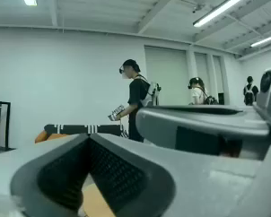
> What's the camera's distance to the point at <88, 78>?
258.5 centimeters
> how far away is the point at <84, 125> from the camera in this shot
261.1 centimeters
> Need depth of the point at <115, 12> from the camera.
218.2 centimeters
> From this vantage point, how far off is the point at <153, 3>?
205.9 centimeters
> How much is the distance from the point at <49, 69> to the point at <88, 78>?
84.0 centimeters
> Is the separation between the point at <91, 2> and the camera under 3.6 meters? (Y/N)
Y
